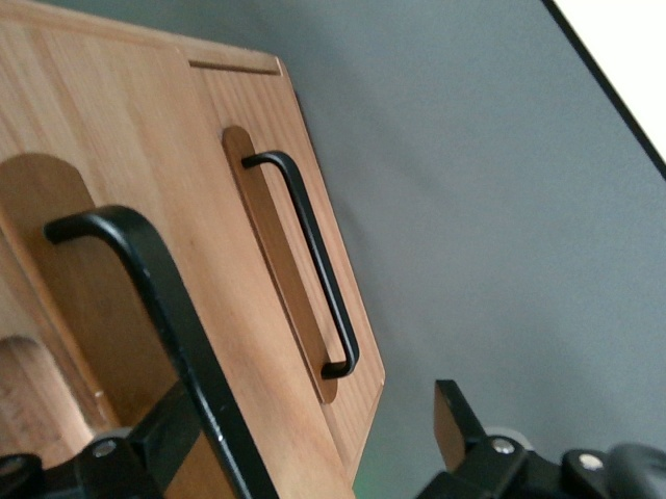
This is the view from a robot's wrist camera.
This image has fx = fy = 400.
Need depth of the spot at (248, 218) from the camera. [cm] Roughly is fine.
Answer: 24 cm
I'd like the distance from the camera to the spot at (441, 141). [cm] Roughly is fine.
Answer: 34 cm
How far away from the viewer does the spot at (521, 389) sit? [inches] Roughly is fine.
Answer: 16 in
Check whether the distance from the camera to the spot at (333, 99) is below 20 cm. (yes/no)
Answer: No
